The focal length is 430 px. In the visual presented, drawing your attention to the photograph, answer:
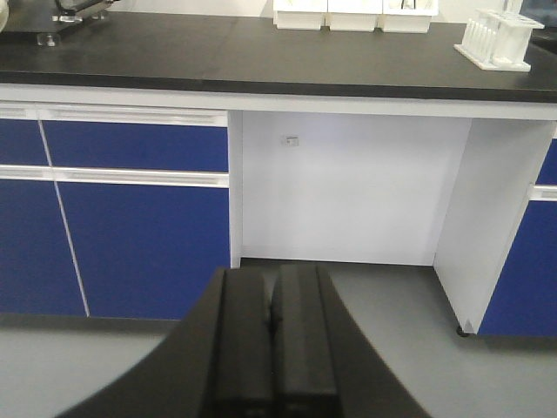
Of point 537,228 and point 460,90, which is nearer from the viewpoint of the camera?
point 460,90

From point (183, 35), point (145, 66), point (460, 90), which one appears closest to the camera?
point (460, 90)

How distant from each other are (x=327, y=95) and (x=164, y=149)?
0.36 meters

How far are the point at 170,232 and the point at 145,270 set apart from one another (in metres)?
0.14

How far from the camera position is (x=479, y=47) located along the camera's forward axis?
39.54 inches

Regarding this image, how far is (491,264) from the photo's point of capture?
1.06 meters

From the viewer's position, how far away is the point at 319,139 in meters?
1.25

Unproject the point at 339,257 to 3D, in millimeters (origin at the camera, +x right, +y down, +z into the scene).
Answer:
(232, 231, 1454)

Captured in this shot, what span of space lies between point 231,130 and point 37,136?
1.351 ft

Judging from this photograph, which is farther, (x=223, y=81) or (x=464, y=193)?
(x=464, y=193)

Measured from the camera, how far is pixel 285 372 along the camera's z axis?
0.07 m

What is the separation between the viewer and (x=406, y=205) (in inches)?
52.85

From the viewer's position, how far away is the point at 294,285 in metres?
0.10

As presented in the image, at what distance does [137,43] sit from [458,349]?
3.758 feet

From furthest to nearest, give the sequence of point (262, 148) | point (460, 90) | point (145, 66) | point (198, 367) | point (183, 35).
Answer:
point (262, 148)
point (183, 35)
point (145, 66)
point (460, 90)
point (198, 367)

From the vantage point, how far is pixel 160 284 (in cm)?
110.5

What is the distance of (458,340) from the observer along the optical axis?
1181 millimetres

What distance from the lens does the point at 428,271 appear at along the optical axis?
141.1cm

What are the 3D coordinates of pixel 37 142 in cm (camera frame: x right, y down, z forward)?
(-50.1, -10.0, 92.5)

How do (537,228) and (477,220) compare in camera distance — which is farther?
(477,220)

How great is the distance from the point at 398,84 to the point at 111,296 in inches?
34.36

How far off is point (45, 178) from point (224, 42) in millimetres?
539

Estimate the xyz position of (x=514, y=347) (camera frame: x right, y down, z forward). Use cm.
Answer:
(65.6, 42.6, 116.7)
